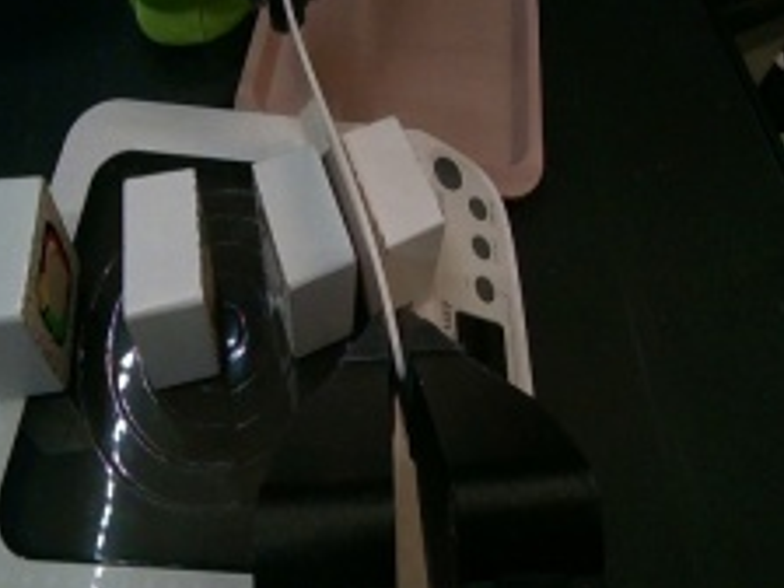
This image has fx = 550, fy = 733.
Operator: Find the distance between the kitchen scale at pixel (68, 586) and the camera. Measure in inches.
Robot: The camera is 5.9 in from the kitchen scale at pixel (68, 586).
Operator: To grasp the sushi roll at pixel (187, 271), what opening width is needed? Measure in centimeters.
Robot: It measures about 2.2 cm.
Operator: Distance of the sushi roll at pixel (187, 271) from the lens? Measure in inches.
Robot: Somewhere near 5.8 in.
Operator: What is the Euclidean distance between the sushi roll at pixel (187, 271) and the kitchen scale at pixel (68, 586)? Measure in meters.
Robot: 0.073 m or so.
